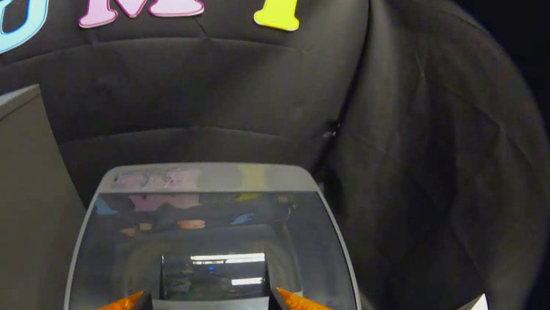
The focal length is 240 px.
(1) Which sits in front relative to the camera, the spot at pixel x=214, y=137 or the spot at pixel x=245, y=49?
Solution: The spot at pixel x=245, y=49.
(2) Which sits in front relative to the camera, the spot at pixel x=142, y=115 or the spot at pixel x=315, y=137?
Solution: The spot at pixel x=142, y=115.
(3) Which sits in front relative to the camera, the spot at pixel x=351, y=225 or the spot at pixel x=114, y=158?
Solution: The spot at pixel x=114, y=158.
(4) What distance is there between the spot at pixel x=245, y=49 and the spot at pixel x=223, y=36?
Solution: 89 millimetres.
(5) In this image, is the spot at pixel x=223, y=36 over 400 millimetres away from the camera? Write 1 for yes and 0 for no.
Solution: 1
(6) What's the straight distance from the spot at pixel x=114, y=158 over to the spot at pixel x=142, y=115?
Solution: 229 millimetres.
